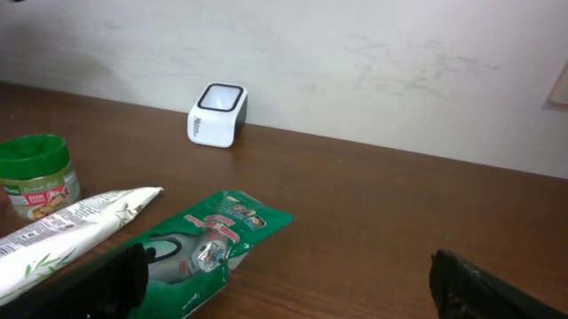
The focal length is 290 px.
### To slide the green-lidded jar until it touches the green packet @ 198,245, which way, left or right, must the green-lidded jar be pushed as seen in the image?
right

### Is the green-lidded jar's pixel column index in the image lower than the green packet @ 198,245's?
yes

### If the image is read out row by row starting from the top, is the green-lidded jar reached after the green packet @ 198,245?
no

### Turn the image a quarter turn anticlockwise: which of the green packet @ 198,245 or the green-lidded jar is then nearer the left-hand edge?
the green-lidded jar

